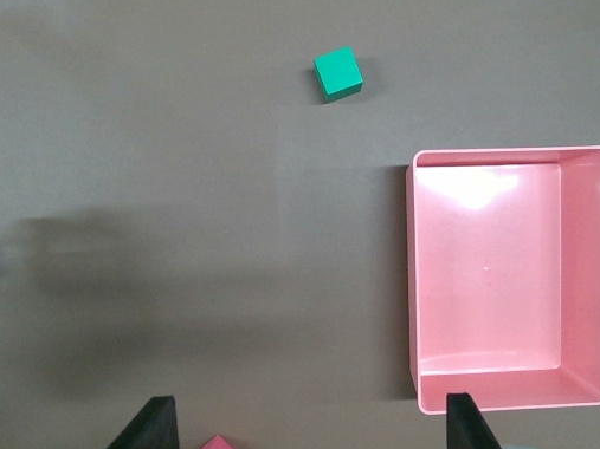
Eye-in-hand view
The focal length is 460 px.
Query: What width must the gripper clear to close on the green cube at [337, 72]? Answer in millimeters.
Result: 52
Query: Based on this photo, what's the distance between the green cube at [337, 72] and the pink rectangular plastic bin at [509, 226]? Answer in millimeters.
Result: 316
